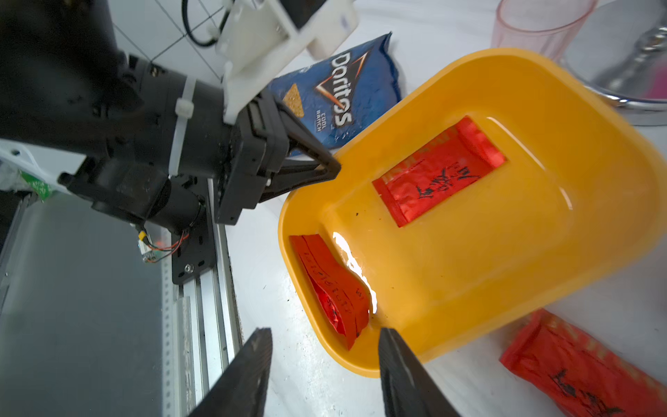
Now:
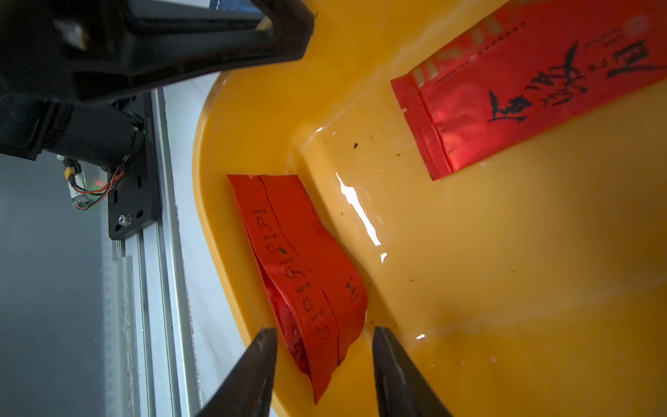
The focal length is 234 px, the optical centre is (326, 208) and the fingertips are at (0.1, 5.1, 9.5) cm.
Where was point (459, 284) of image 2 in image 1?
[416, 289]
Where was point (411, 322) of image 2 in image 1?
[394, 314]
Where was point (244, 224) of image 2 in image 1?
[301, 260]
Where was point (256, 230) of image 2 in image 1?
[307, 263]
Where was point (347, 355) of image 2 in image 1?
[361, 333]
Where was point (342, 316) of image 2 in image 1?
[356, 306]
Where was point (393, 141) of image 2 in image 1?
[376, 209]
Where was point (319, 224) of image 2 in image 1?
[334, 259]
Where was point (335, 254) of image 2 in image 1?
[347, 275]
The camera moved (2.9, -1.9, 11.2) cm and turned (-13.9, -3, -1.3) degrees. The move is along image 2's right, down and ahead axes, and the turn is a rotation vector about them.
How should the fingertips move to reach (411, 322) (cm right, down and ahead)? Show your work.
Match in image 1: (394, 314)
Lens distortion: small
With the camera's turn undone = (394, 314) rotated by (13.9, 3, 1.3) degrees = (400, 254)
Disparity in y = 254 - 322 = -68 px
Pixels from centre = 254 - 208 = 46 px
Depth = (focal length * move down - pixels from centre * move ahead) / disparity = (234 * (-1.9) - 46 * 11.2) / (-68) = (-444.6 - 515.2) / (-68) = -959.8 / (-68) = 14.1 cm
Right of the camera ~ 5.1 cm
Down from the camera ~ 6.4 cm
From the fingertips = (right, down, depth) - fingertips = (5.1, 6.4, 14.1) - (0.1, 5.1, 9.5) = (5.0, 1.3, 4.6) cm
Between the fingers? no
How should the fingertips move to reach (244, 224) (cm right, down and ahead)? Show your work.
Match in image 1: (301, 260)
Lens distortion: small
With the camera's turn undone = (301, 260) rotated by (13.9, 3, 1.3) degrees = (313, 202)
Disparity in x = 313 - 244 = 69 px
Pixels from centre = 313 - 326 = -13 px
Depth = (focal length * move right - pixels from centre * move ahead) / disparity = (234 * 2.9 - (-13) * 11.2) / 69 = (678.6 - (-145.6)) / 69 = 824.2 / 69 = 11.9 cm
Right of the camera = (x - centre x) * depth / focal length = (244 - 326) * 11.9 / 234 = -4.2 cm
Down from the camera = (y - centre y) * depth / focal length = (224 - 208) * 11.9 / 234 = 0.8 cm
From the fingertips = (right, down, depth) - fingertips = (-4.2, 0.8, 11.9) - (0.1, 5.1, 9.5) = (-4.3, -4.3, 2.4) cm
Between the fingers? no
